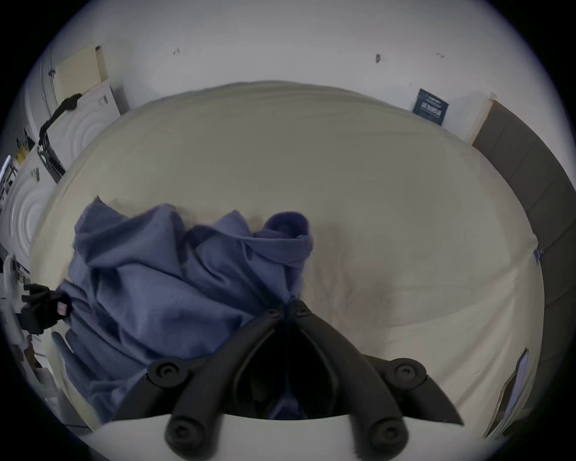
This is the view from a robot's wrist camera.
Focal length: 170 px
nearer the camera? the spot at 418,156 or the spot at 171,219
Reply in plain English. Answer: The nearer to the camera, of the spot at 418,156 and the spot at 171,219, is the spot at 171,219.
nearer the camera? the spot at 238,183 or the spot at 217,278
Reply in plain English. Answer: The nearer to the camera, of the spot at 238,183 and the spot at 217,278, is the spot at 217,278.
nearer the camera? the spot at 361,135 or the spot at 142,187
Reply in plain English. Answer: The nearer to the camera, of the spot at 361,135 and the spot at 142,187, is the spot at 142,187.
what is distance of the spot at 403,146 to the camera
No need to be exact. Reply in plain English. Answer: The range from the camera to the spot at 403,146 is 24 centimetres.
